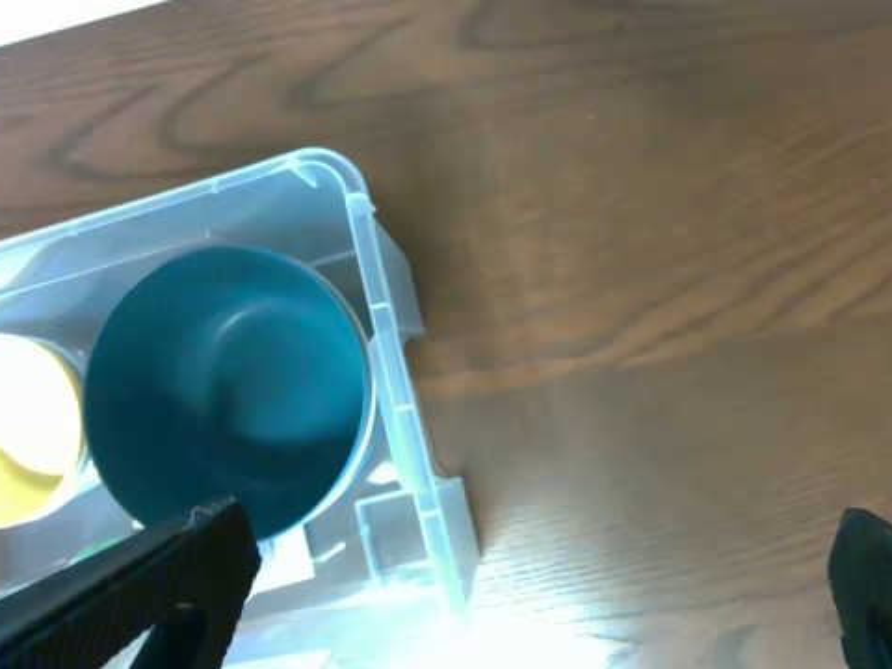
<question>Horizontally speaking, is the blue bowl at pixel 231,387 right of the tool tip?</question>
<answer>No</answer>
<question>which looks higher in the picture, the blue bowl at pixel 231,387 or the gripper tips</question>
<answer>The blue bowl at pixel 231,387 is higher in the picture.</answer>
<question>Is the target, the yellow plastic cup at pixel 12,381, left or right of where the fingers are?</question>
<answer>Left, judging by the image.</answer>
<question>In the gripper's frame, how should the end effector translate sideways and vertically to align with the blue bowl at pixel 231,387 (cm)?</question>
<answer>Move the gripper 20.2 cm left and 12.7 cm down.</answer>
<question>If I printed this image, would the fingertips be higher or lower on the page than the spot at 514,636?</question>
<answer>In the image, the fingertips appear higher than the spot at 514,636.</answer>
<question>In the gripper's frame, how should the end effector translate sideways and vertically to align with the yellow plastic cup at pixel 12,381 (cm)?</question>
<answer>Move 33.5 cm left and 11.6 cm down.</answer>
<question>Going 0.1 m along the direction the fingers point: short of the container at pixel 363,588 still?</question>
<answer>Yes</answer>
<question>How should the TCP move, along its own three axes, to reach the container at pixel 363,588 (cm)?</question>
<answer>In the gripper frame, the offset from the fingertips to the container at pixel 363,588 is 11.8 cm left, 26.0 cm down and 23.0 cm forward.</answer>
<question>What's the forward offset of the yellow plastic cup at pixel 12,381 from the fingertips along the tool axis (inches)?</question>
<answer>10.2 in ahead.</answer>
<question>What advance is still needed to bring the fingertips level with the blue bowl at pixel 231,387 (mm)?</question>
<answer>273 mm from the fingertips.</answer>
